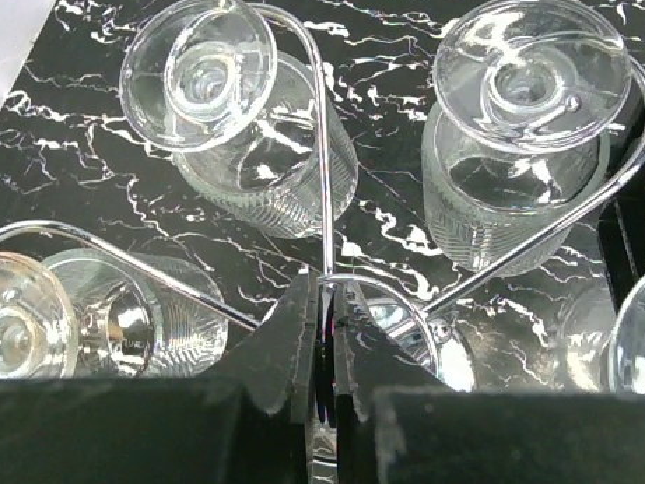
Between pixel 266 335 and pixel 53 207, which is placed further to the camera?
pixel 53 207

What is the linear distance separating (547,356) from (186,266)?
0.34 meters

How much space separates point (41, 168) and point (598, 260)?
1.873ft

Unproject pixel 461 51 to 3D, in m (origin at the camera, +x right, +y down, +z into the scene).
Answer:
(0.043, -0.059, 0.165)

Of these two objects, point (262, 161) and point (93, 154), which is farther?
point (93, 154)

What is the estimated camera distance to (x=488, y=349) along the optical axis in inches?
18.23

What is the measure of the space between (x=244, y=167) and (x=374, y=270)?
12.56 inches

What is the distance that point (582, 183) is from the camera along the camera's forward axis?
6.51 inches

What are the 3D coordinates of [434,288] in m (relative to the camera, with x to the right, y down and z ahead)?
(0.099, 0.041, 0.483)

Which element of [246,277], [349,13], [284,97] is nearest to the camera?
[284,97]

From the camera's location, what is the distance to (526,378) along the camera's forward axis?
45.2 centimetres

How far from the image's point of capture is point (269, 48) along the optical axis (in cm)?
16.8

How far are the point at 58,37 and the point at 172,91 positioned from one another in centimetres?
57.4

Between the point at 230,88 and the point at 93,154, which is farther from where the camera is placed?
the point at 93,154

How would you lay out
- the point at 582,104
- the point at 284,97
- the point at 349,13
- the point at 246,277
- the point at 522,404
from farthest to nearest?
the point at 349,13, the point at 246,277, the point at 284,97, the point at 582,104, the point at 522,404

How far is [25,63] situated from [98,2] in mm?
113

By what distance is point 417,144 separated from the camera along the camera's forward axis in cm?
51.6

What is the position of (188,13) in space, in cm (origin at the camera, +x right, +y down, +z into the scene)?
(-4.3, -7.4, 17.3)

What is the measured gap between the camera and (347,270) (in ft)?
1.64

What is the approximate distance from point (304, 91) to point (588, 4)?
17.87 inches

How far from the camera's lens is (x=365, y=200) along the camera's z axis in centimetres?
51.5

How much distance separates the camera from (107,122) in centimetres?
59.6

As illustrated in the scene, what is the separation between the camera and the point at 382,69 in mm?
541
